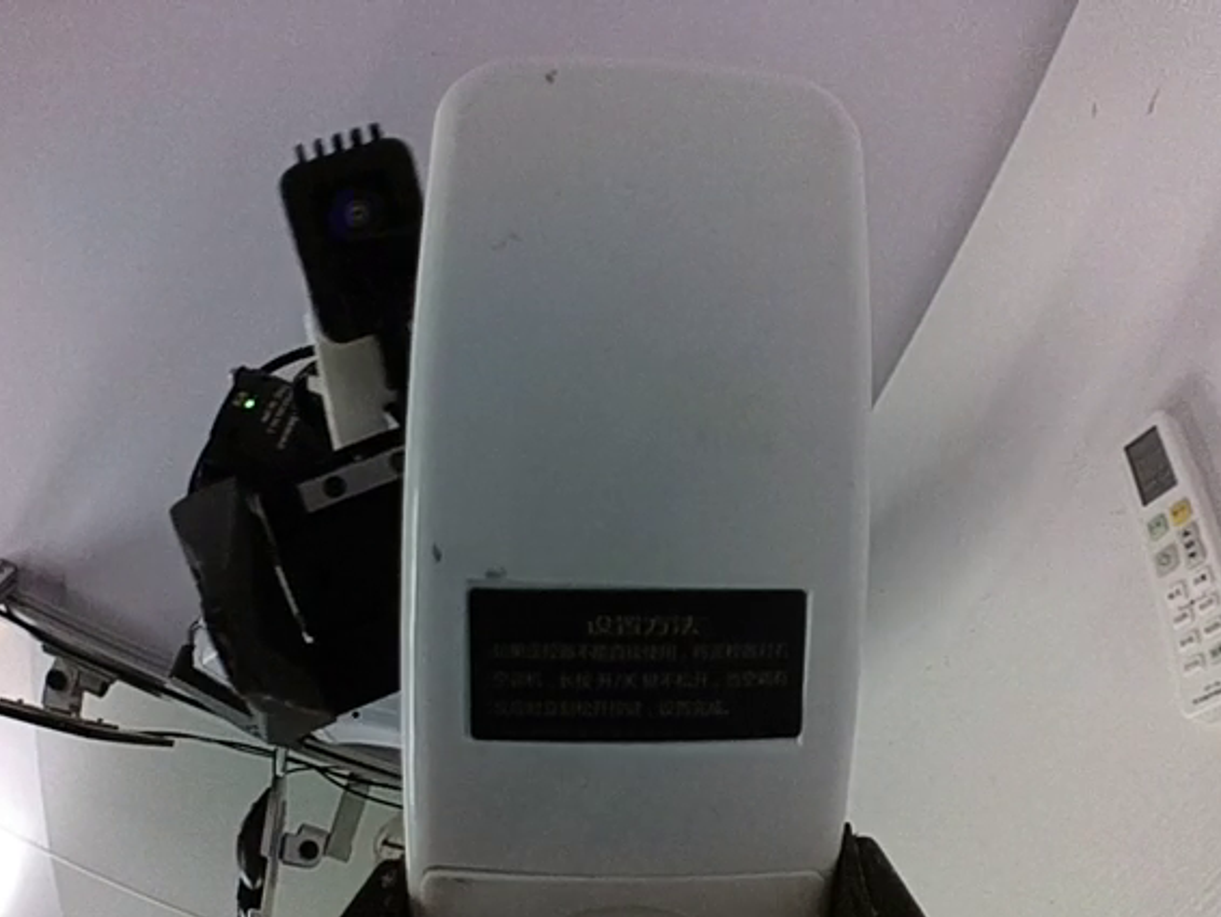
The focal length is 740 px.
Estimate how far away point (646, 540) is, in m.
0.076
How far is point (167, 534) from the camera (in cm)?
62.2
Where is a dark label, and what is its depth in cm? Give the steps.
Position in the image: (570, 663)
Opposite edges: (471, 665), (803, 665)
Span in pixels = 803 - 471 = 332 px
Real span ~ 3.6 cm
Distance = focal length * real span / span in pixels = 740 * 3.6 / 332 = 8.0 cm
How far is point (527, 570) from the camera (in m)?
0.076
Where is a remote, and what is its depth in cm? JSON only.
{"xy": [1217, 669], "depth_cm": 22.2}
